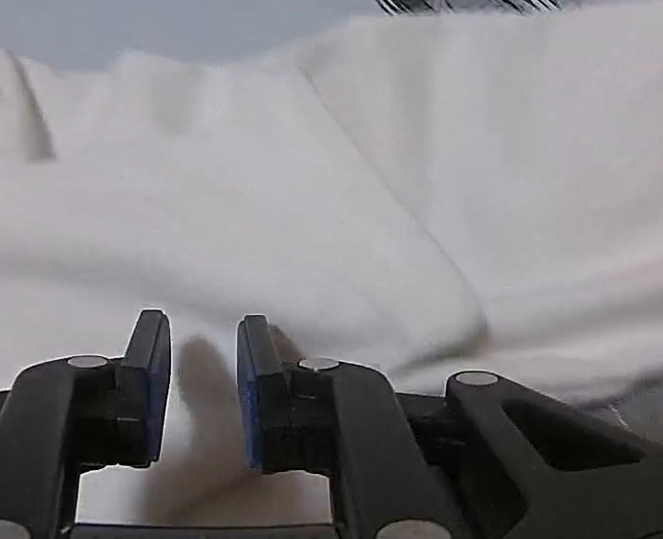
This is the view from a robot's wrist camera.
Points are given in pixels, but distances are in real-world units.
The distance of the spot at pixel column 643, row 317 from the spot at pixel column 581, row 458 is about 109 mm.
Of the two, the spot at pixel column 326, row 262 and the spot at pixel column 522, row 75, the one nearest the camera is the spot at pixel column 326, row 262.
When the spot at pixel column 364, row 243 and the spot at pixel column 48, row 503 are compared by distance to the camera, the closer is the spot at pixel column 48, row 503.
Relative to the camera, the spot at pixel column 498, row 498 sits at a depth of 76 mm.
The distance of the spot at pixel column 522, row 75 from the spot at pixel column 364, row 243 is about 93 mm.
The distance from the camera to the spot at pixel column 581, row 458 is 81 mm.
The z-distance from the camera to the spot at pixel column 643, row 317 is 176 mm.
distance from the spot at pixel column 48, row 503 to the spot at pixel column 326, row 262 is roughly 111 mm
